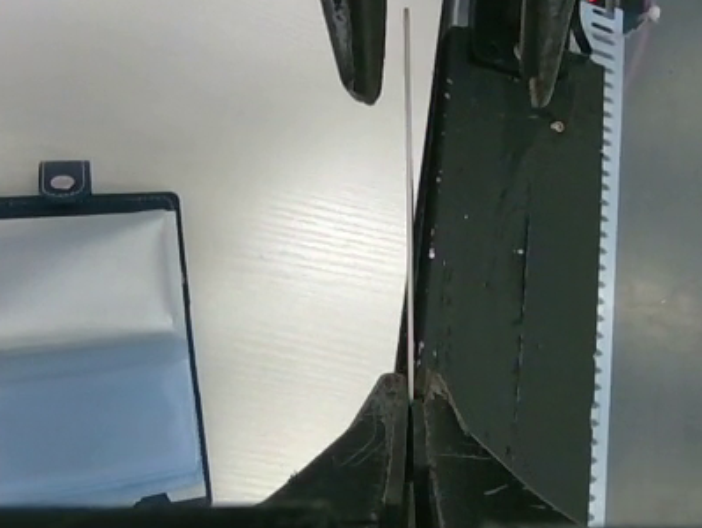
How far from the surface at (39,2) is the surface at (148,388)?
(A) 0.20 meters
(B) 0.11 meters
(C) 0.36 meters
A
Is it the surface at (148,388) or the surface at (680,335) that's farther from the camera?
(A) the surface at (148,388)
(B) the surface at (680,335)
B
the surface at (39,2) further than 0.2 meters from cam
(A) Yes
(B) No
A
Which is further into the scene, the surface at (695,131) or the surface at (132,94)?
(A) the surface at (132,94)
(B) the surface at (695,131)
B
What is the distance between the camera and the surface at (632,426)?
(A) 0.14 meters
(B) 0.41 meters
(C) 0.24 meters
B
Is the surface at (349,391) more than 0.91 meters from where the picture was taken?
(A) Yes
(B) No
B
